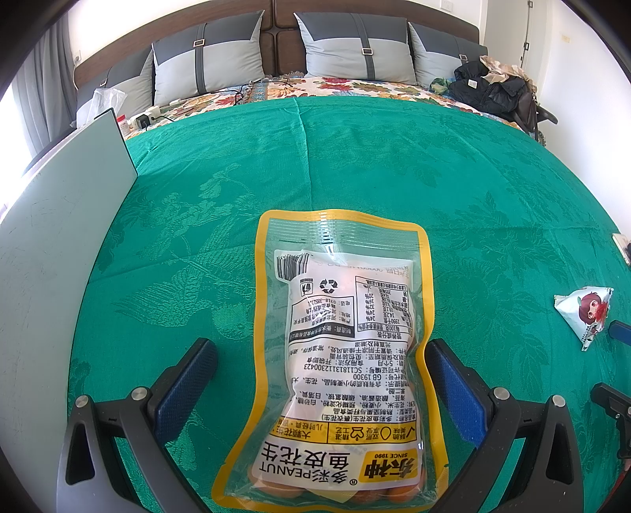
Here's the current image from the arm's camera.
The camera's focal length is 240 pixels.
Prompt: Could you check which is nearer to the camera, point x=224, y=132 or point x=288, y=229?
Response: point x=288, y=229

Prompt: Camera-to-point x=411, y=197 range, in centimetres? Just the number.
Response: 18.2

Prompt: camera to point x=263, y=199 longer than camera to point x=251, y=330?
Response: Yep.

Prompt: how far away is point x=263, y=199 from point x=251, y=330
Report lengths in centimetres. Just the number.
Response: 10.5

Prompt: what depth is point x=176, y=332 at
Report lengths in centimetres. Just the number.
Response: 11.6

Prompt: What is the direct line distance between point x=224, y=132 and point x=411, y=197, in centimetres? Just the number.
Response: 25.8

